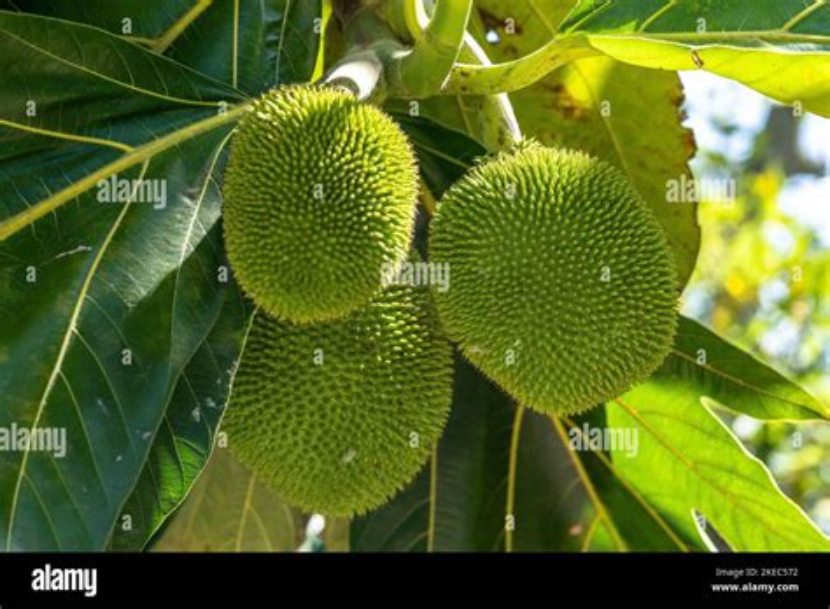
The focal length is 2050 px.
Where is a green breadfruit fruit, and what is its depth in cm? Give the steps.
Location: (555, 279)
Opposite edges: (492, 160), (618, 394)
Size in pixels = sqrt((618 - 492)^2 + (394 - 160)^2) = 266 px
True size ≈ 14.0 cm
Distance from the camera = focal length * true size / size in pixels = 2050 * 14.0 / 266 = 107.9 cm
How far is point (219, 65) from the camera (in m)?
1.17
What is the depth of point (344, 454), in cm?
108.1
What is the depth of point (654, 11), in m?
1.05
